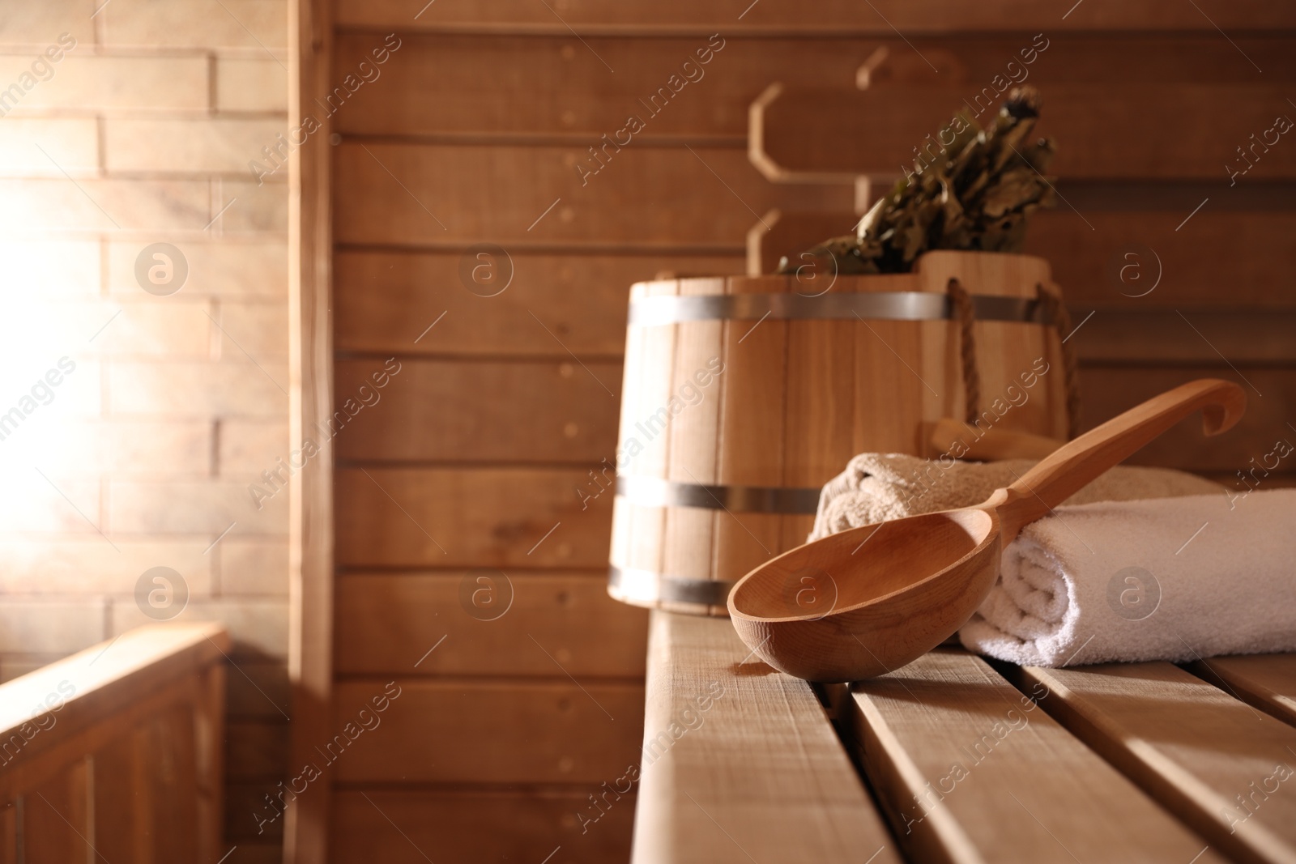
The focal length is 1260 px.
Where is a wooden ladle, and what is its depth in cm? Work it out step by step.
Location: (935, 557)
Opposite edges: (756, 650), (1238, 386)
Span in pixels = √((1238 − 756)² + (650 − 386)²) = 550 px
True span ≈ 30.9 cm
Distance = focal length × true span ÷ span in pixels = 1260 × 30.9 ÷ 550 = 70.8 cm
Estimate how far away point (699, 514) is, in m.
0.849
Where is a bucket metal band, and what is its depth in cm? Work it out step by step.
Location: (829, 307)
Opposite edges: (630, 307), (1038, 307)
Span in pixels = 1038 − 630 = 408 px
True span ≈ 27.4 cm
Distance = focal length × true span ÷ span in pixels = 1260 × 27.4 ÷ 408 = 84.6 cm
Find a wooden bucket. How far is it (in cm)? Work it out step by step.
Location: (807, 403)
Opposite edges: (616, 496), (1055, 287)
Span in pixels = √((1055 − 616)² + (496 − 287)²) = 486 px
True span ≈ 32.7 cm
Distance = focal length × true span ÷ span in pixels = 1260 × 32.7 ÷ 486 = 84.8 cm
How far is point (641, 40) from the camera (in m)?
1.239
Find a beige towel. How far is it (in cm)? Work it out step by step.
Location: (967, 488)
Opposite edges: (820, 496), (1216, 485)
Span in pixels = √((1216 − 820)² + (496 − 485)²) = 396 px
True span ≈ 23.9 cm
Distance = focal length × true span ÷ span in pixels = 1260 × 23.9 ÷ 396 = 76.0 cm
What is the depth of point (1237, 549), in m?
0.718
